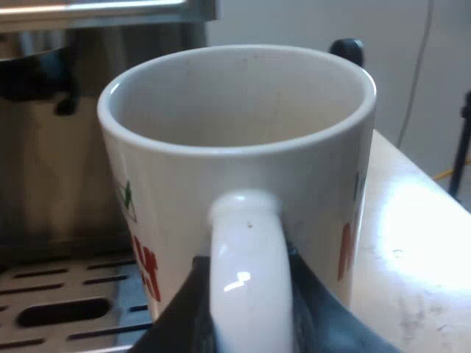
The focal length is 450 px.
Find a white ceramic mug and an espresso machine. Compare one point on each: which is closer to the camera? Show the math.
White ceramic mug: pixel (268, 167), depth ≈ 11.2 cm
Espresso machine: pixel (72, 297), depth ≈ 28.9 cm
Depths: 11.2 < 28.9
Closer: white ceramic mug
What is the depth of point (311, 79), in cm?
16.4
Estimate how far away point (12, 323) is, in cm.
26.9
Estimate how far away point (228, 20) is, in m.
0.916
